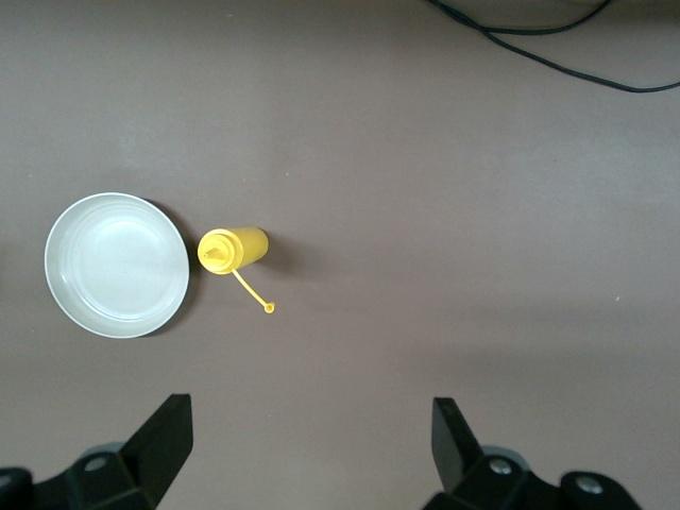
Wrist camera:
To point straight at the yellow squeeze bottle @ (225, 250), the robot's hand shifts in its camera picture up.
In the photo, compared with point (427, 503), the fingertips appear higher.
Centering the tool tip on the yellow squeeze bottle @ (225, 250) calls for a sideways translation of 0.105 m left.
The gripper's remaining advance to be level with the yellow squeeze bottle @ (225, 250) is 0.260 m.
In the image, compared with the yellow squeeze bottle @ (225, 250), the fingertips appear lower.
